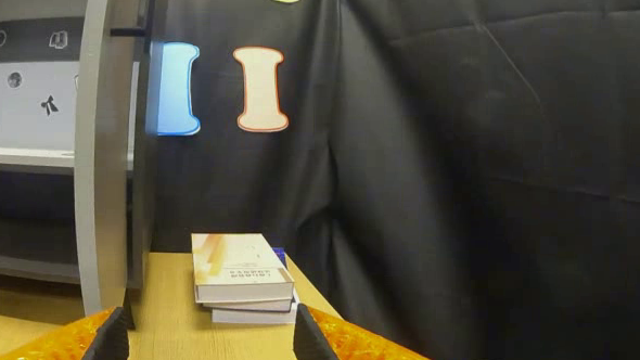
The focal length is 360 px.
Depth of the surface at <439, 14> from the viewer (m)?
0.808m.

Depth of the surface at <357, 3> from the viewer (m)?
1.094m.

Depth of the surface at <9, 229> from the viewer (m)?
0.521m.

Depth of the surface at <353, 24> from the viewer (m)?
1.130m.

